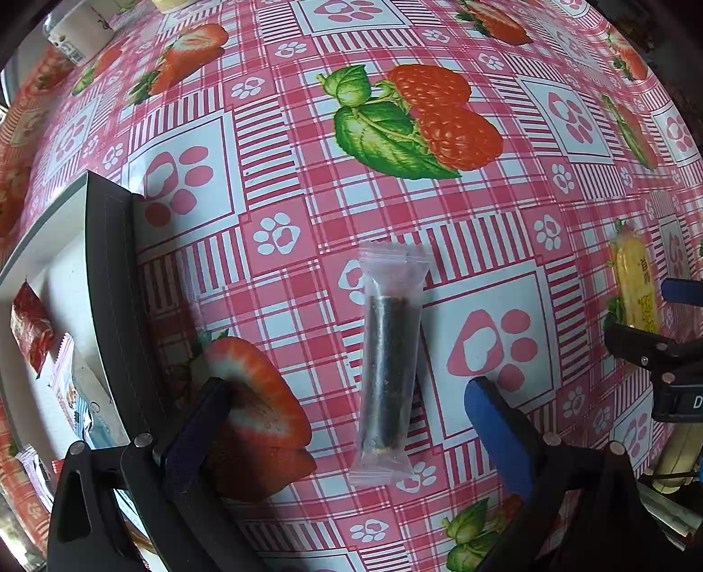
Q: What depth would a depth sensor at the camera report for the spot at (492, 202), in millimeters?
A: 115 mm.
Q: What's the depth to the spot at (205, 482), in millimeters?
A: 98 mm.
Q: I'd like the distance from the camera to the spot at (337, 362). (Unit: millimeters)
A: 109 mm.
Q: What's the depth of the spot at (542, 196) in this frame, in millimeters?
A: 116 mm.
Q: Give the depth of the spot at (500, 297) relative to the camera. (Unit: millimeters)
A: 112 mm.
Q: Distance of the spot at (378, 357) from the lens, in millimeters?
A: 98 mm.
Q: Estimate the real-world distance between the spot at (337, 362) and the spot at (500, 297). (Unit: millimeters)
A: 77 mm.
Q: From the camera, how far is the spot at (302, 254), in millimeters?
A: 112 mm.
